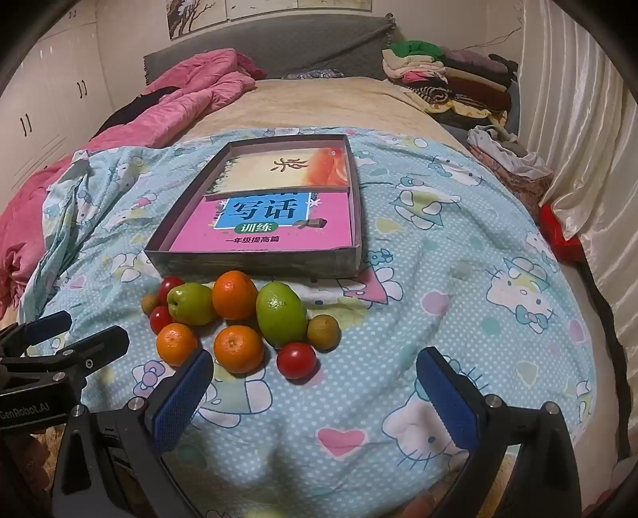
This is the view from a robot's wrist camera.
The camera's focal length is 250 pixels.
In three-dimensional space, how far apart are the spot at (330, 425) and the spot at (370, 210)? Answer: 23.2 cm
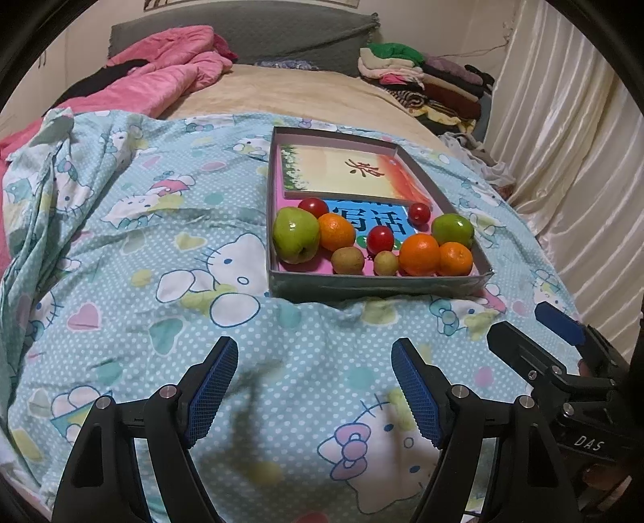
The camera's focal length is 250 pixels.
In three-dimensional space, how far apart are the spot at (254, 88) and the spot at (323, 424)? Answer: 93.6 cm
